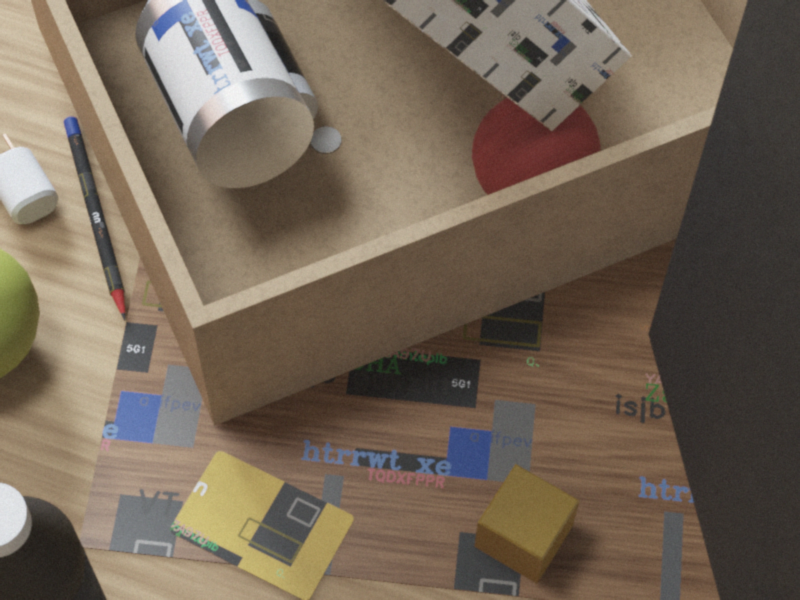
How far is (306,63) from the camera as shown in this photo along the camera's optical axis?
107.5cm

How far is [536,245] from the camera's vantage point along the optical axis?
948mm

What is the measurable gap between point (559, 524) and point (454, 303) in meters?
0.14

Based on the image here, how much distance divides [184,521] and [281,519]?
0.05m

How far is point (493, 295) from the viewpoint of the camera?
3.209 ft

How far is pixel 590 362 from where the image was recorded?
98.3 centimetres

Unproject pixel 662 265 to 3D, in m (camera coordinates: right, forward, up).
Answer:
(0.154, 1.013, 0.020)

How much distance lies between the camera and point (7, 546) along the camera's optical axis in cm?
75.2

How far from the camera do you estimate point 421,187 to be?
3.391ft

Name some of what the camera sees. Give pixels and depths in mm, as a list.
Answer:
- charger (25, 186): 1008 mm
- block (526, 523): 896 mm

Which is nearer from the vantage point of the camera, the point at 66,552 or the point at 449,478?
the point at 66,552

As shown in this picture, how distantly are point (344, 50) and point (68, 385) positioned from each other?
0.28 m

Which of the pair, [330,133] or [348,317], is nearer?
[348,317]

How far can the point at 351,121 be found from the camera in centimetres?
105.5

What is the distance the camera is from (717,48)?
3.553 feet

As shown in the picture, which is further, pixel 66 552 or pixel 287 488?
pixel 287 488

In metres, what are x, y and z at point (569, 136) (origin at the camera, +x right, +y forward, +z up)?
(0.095, 0.969, 0.092)

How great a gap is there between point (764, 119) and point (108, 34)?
581 millimetres
